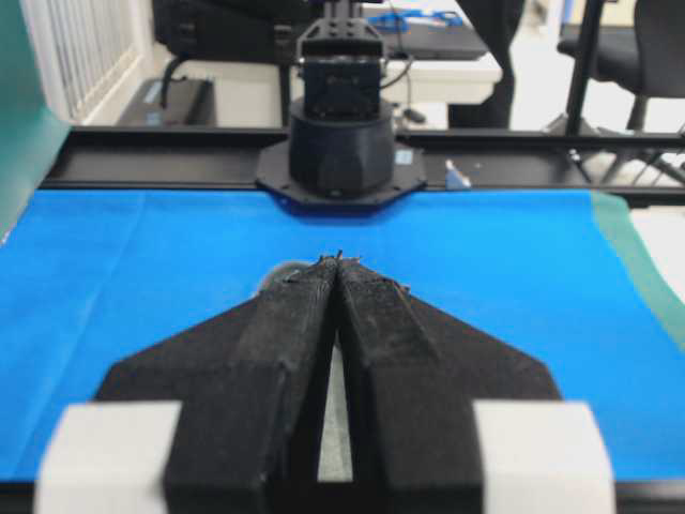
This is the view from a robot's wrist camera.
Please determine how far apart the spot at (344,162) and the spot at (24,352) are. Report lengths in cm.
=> 37.7 centimetres
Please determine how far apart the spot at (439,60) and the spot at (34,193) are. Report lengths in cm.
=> 81.2 centimetres
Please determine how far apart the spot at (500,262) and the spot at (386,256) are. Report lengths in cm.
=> 11.8 centimetres
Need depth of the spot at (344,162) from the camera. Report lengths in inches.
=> That's 29.7 inches.
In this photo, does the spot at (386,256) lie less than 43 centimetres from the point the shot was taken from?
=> no
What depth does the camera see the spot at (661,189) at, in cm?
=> About 84.4 centimetres from the camera.
